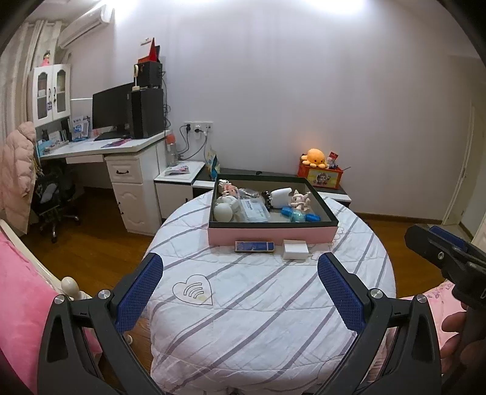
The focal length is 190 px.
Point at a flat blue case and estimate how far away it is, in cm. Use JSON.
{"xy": [254, 246], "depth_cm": 36.1}
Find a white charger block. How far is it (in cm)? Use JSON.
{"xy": [295, 249], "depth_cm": 34.7}
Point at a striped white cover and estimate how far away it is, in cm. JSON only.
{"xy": [267, 304], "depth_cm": 26.0}
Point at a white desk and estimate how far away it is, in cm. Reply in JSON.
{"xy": [121, 158], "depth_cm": 103.2}
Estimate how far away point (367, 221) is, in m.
1.650
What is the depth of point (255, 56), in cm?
111.3
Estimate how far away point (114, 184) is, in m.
1.135
